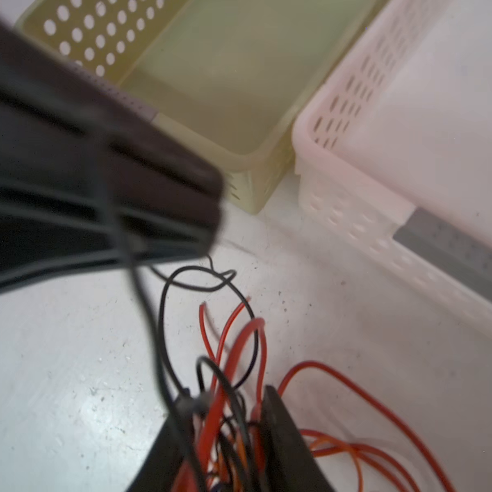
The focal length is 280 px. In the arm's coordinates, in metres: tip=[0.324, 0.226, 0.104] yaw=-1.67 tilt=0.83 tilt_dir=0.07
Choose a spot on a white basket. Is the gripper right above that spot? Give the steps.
White basket: at (354, 193)
Where the gripper would land: (219, 402)
Gap right in the picture ≈ 0.058 m
Gap up in the picture ≈ 0.075 m
Picture right, in the arm's axes = (cos(yaw), sin(yaw)) = (cos(-1.67), sin(-1.67)) = (-0.099, -0.995)
Picture up, in the arm's axes = (-sin(yaw), cos(yaw)) = (0.995, -0.099)
Move = gap right * picture right + gap up * picture up = 0.058 * (-0.099, -0.995) + 0.075 * (0.995, -0.099) = (0.069, -0.065) m
New position = tip + move = (0.324, 0.226) + (0.069, -0.065) = (0.393, 0.161) m
Distance to move = sqrt(0.069^2 + (-0.065)^2) = 0.095 m
Lined up (within 0.02 m)? 0.095 >= 0.02, so no
